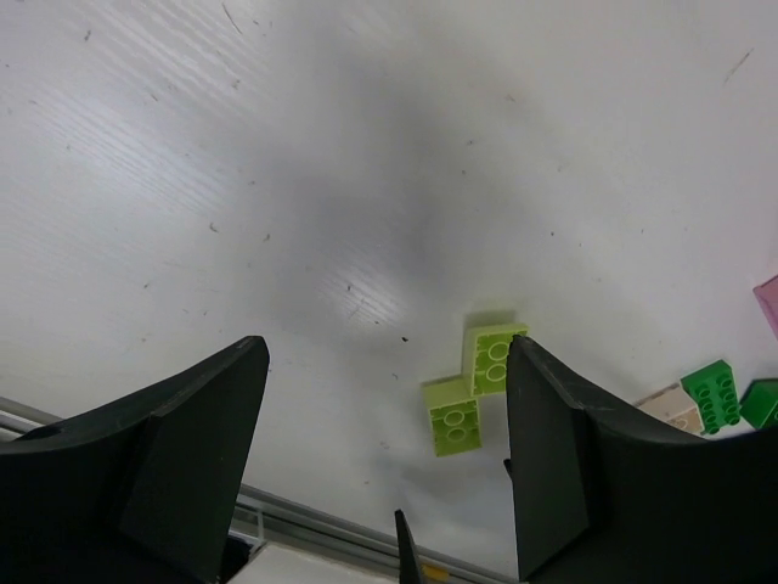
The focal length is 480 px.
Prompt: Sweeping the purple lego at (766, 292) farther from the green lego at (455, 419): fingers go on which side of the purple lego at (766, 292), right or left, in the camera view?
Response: left

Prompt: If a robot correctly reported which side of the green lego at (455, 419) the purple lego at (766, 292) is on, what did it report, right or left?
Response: right

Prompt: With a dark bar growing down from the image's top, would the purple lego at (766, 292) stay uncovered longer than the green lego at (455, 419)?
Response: no

